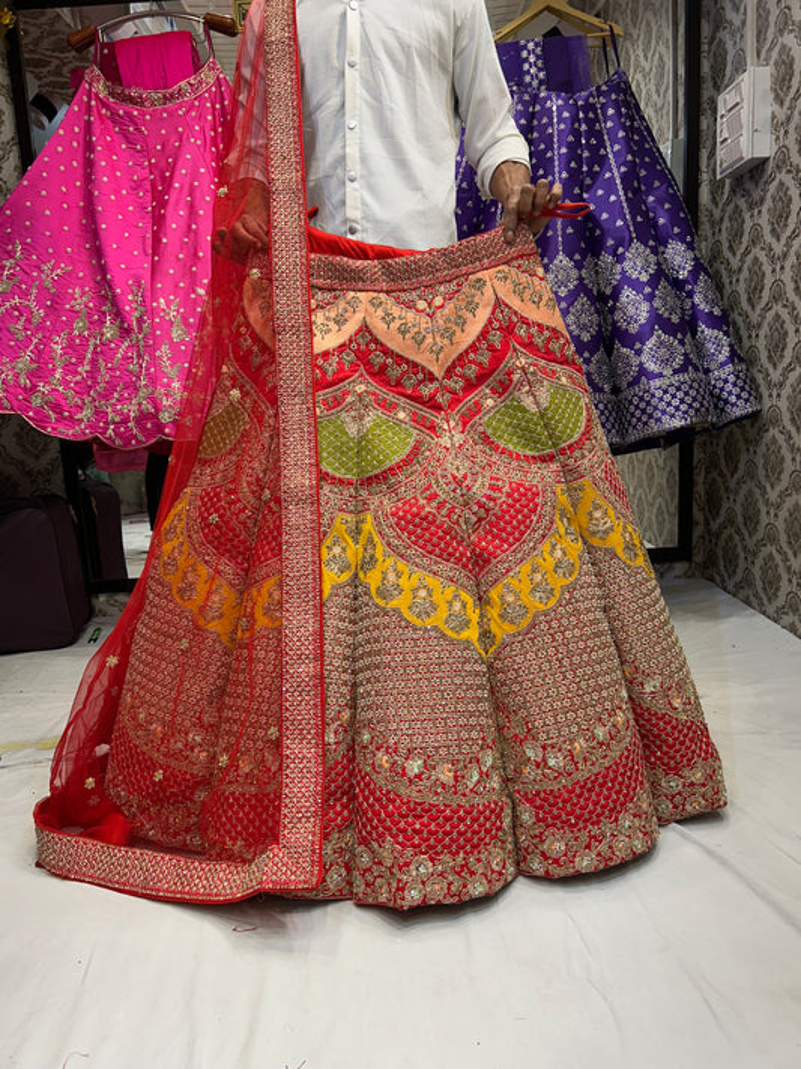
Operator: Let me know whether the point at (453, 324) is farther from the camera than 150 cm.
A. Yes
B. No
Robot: A. Yes
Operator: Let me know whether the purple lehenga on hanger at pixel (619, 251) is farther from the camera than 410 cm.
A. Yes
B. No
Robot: B. No
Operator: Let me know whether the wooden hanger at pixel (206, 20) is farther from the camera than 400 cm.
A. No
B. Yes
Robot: A. No
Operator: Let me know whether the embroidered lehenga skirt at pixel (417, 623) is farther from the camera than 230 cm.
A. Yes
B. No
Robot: B. No
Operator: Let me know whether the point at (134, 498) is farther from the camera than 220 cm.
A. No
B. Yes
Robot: B. Yes
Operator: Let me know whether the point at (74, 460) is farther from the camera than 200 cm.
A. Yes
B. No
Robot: A. Yes
